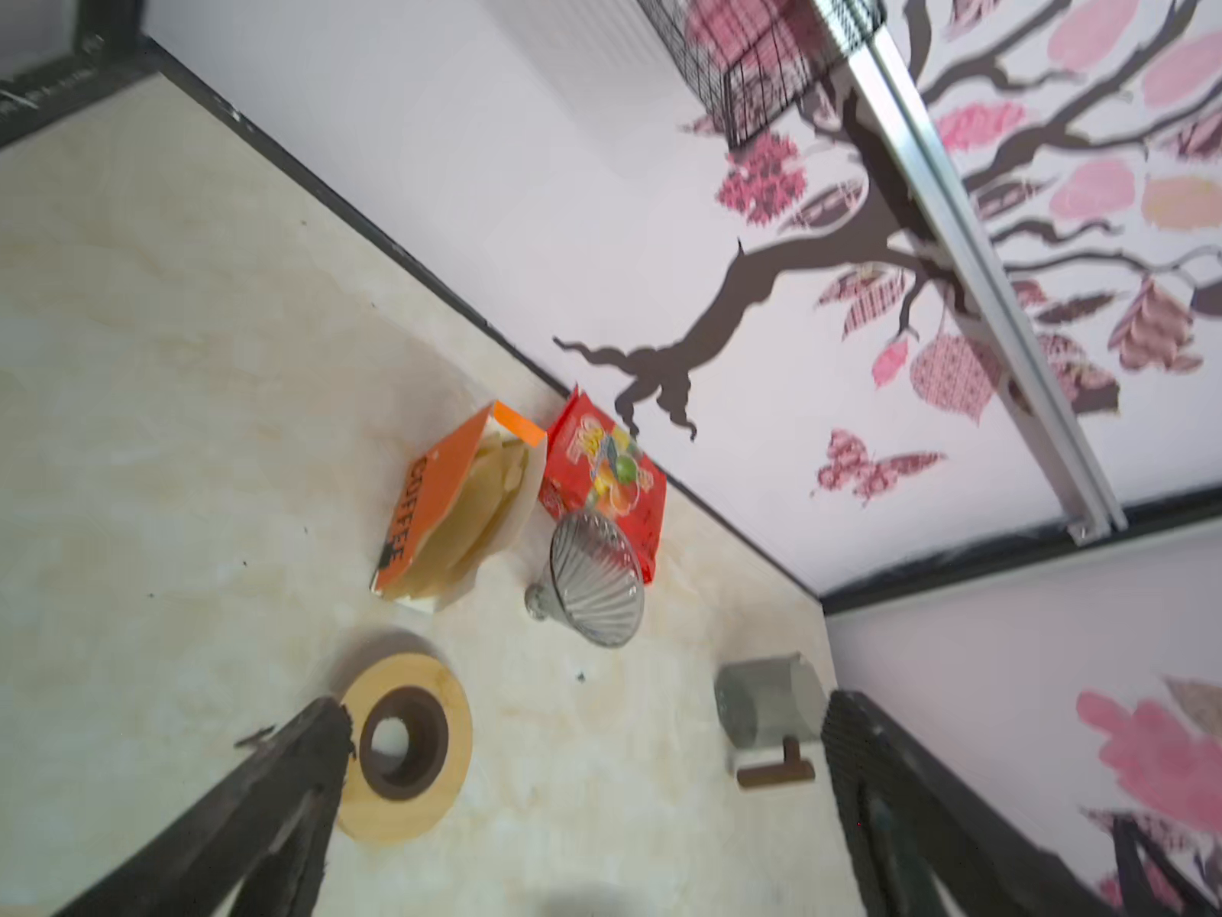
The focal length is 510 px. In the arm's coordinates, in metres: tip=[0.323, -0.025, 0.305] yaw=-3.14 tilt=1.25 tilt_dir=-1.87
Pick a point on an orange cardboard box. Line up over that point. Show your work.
Orange cardboard box: at (470, 491)
Spot straight below the gripper: (190, 826)
Offset right in the image ≈ 0.083 m
Offset up in the image ≈ 0.184 m
Image right, in the arm's axes = (cos(yaw), sin(yaw)) = (cos(-3.14), sin(-3.14)) = (-1.000, -0.002)
Image up, in the arm's axes = (-sin(yaw), cos(yaw)) = (0.002, -1.000)
Move = offset right × image right + offset up × image up = 0.083 × (-1.000, -0.002) + 0.184 × (0.002, -1.000) = (-0.083, -0.184) m
Goal = tip + move = (0.323, -0.025) + (-0.083, -0.184) = (0.240, -0.209) m
Length of the move = √((-0.083)² + (-0.184)²) = 0.202 m
Lined up to begin with (within 0.02 m)? 0.202 ≥ 0.02, so no
